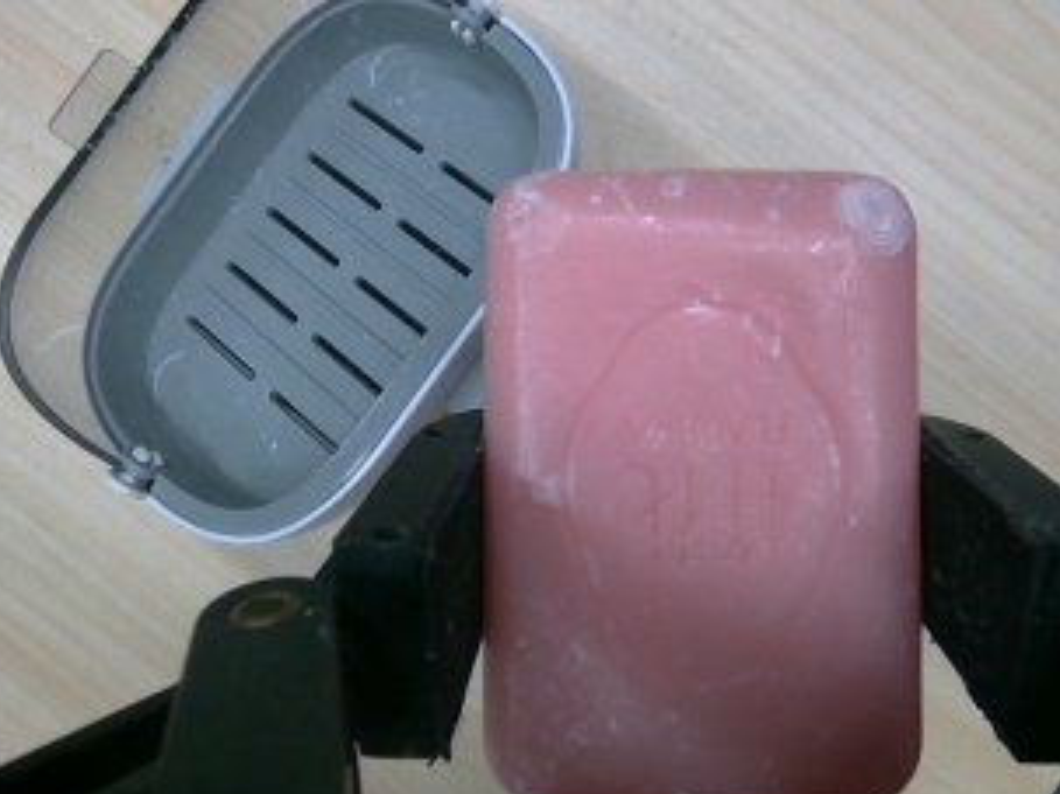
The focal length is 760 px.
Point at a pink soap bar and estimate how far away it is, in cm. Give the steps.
Position in the image: (704, 309)
Edge pixels: (488, 489), (914, 489)
Size in the image = 914 - 488 = 426 px
True size ≈ 4.8 cm
Distance from the camera = focal length * true size / size in the image = 760 * 4.8 / 426 = 8.6 cm
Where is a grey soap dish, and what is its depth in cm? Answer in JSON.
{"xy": [239, 302], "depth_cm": 18.1}
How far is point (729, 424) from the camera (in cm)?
8.3
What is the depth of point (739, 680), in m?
0.08
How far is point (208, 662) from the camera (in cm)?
6.0
